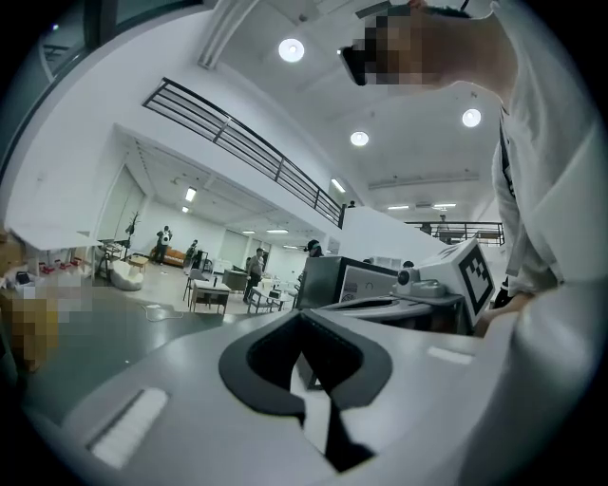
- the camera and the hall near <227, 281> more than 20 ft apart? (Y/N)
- N
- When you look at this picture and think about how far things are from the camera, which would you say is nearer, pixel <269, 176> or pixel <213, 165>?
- pixel <213, 165>
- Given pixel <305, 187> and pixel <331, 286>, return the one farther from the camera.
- pixel <305, 187>
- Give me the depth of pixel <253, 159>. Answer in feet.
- 9.3 ft
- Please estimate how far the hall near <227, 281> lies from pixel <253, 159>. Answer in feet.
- 13.5 ft
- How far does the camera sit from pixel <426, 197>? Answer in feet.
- 19.0 ft
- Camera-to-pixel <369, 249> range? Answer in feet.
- 14.4 ft
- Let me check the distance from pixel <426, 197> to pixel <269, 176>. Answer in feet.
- 25.2 ft
